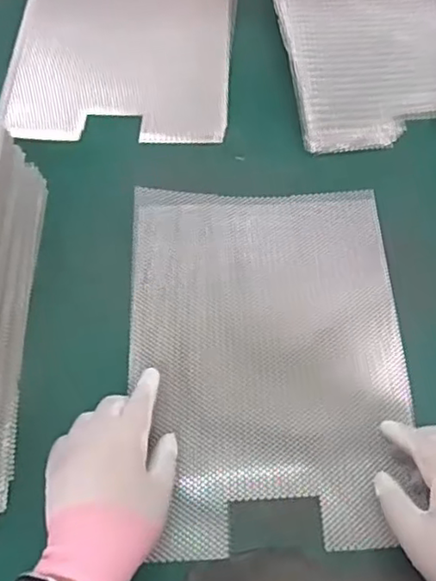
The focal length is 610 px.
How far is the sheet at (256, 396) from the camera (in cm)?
56.3
